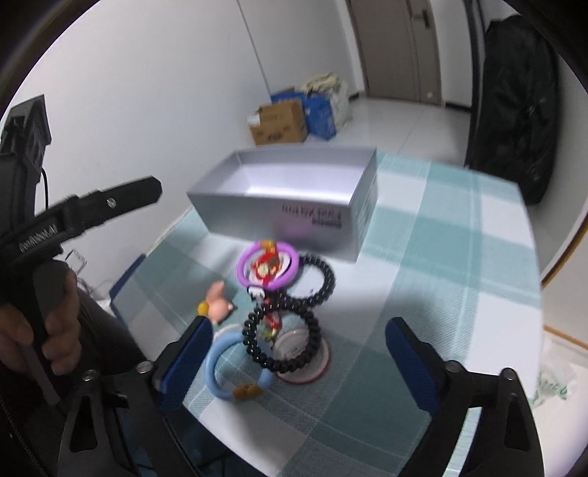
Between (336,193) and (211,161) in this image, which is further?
(211,161)

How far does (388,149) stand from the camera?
1125mm

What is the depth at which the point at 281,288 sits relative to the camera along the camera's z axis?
17.5 centimetres

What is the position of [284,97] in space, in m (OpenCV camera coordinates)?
(-0.090, -0.928, 1.101)

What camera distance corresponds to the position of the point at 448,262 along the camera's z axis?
16.2cm

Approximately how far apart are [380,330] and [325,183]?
6.74 inches

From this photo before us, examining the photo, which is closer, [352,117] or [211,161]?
[211,161]

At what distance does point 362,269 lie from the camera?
181 mm

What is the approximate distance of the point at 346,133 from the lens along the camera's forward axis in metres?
1.373

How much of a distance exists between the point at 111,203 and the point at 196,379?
0.139m

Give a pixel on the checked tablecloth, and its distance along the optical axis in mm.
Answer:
(459, 257), 161 mm

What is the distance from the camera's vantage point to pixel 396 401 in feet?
0.357

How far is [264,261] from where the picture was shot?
0.169 metres

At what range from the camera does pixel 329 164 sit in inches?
8.99

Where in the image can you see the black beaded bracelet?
(283, 330)

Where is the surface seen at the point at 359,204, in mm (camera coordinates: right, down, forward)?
(44, -38, 162)

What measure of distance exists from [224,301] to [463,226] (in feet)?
0.759

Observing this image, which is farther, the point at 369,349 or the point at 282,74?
the point at 282,74

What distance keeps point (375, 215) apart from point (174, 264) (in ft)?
0.768
